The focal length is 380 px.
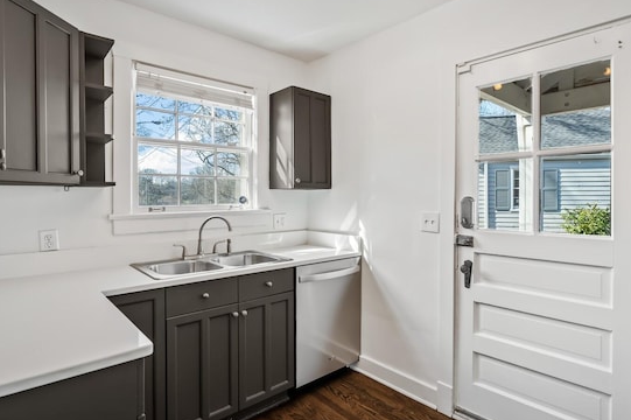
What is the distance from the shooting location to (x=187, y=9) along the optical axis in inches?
95.6

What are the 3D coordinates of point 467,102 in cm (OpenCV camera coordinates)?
(89, -63, 218)

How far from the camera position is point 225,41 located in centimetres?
281

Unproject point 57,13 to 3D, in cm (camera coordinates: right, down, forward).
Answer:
(-141, -108, 213)

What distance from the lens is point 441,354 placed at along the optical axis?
7.64ft

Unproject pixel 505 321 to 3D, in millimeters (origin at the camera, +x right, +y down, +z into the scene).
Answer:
(1045, 611, 2045)

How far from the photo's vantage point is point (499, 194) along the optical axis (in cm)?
205

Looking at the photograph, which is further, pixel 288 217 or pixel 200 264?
pixel 288 217

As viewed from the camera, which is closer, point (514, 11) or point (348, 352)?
point (514, 11)

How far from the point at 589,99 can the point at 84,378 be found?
7.45 ft

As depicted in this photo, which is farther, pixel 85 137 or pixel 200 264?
pixel 200 264

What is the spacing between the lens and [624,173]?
64.3 inches

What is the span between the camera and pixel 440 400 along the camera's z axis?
2.32 metres

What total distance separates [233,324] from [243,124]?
1567 mm

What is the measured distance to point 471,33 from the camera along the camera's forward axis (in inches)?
84.9

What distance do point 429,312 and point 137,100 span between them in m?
2.32

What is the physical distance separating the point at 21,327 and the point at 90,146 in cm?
121

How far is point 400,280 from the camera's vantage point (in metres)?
2.58

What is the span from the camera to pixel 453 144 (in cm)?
223

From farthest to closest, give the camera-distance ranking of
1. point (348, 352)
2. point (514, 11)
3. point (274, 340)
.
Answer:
point (348, 352) > point (274, 340) > point (514, 11)

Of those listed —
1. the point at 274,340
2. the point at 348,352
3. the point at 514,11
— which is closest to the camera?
the point at 514,11

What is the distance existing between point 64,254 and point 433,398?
233 cm

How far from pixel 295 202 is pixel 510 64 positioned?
1.90 metres
